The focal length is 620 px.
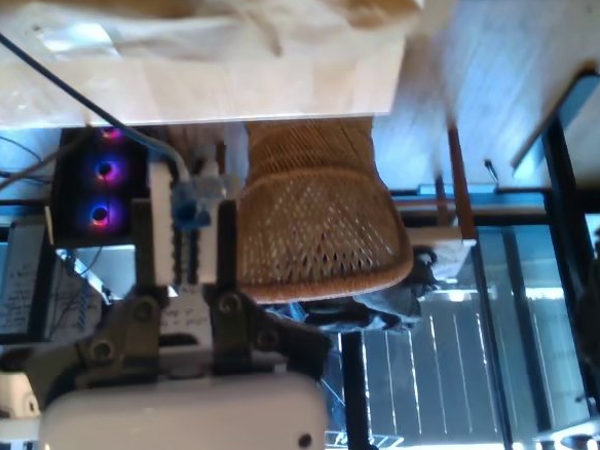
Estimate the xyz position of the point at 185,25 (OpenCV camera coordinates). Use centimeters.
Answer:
(-13.4, -23.3, 73.3)

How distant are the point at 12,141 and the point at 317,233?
1.16m

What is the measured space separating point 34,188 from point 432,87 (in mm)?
1471

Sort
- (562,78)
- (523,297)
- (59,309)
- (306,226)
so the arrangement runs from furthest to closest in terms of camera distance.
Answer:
(523,297)
(59,309)
(562,78)
(306,226)

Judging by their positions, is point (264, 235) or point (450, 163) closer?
point (264, 235)

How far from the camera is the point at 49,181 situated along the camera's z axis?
2263mm

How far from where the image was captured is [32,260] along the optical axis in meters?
2.43

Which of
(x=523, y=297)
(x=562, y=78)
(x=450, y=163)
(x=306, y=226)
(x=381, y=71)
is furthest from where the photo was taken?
(x=523, y=297)

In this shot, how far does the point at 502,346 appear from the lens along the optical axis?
2.67 metres

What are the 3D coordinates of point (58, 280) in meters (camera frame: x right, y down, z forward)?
(-0.918, 0.212, 2.365)

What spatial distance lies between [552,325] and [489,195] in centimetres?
67.3

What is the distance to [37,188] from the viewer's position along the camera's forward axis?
2302mm

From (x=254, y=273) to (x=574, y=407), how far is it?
1.77 meters

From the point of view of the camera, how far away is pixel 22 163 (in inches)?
84.78

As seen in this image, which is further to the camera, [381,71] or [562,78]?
[562,78]

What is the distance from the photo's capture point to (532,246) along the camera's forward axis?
2.79 m

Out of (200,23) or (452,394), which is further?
(452,394)

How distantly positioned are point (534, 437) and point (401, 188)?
3.771 feet

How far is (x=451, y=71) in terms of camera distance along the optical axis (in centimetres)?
169.4

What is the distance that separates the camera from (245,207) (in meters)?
1.61

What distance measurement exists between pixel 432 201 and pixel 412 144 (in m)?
0.23

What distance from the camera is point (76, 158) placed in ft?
5.67

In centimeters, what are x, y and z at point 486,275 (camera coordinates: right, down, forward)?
(81.8, 22.4, 277.4)
